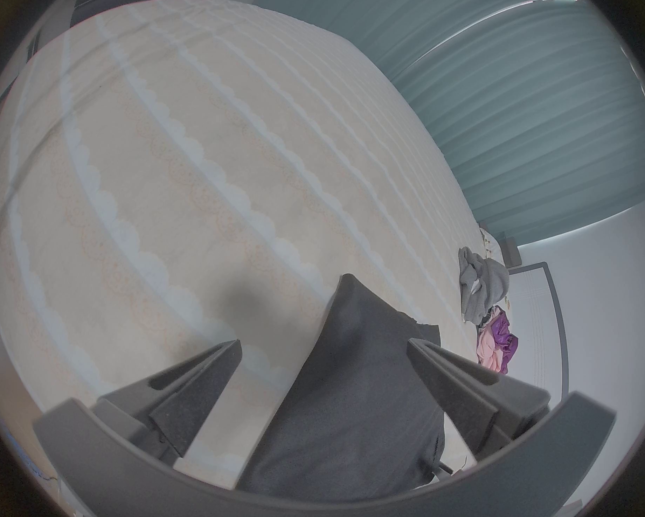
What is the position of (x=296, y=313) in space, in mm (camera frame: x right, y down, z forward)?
(-20, 42, 134)

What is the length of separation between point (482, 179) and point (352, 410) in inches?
64.99

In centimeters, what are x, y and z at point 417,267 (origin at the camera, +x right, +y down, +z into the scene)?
(14.9, 1.4, 26.4)

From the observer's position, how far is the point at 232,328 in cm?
10.5

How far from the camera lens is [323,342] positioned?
13.6 centimetres

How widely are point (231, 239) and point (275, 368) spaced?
95mm

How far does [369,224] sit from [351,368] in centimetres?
15.6

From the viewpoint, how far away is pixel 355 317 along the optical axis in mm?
150

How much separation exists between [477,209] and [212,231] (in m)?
1.81

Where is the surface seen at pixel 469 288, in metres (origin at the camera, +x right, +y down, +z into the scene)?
(0.363, 0.076, 0.368)

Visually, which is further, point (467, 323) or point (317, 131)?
point (467, 323)

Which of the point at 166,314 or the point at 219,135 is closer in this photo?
the point at 166,314

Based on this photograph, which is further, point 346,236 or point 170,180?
point 346,236

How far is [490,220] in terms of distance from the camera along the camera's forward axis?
3.945 ft

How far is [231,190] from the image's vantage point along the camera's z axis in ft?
0.41

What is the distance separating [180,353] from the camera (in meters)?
0.08

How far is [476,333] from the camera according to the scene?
45.2cm

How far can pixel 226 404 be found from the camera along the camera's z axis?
88 mm

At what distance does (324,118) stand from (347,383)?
31.1cm

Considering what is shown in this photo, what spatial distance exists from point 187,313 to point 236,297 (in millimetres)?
33

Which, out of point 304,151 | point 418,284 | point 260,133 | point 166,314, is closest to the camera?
point 166,314

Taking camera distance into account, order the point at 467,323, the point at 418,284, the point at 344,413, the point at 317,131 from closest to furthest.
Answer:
the point at 344,413
the point at 317,131
the point at 418,284
the point at 467,323

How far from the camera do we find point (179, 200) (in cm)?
10.1
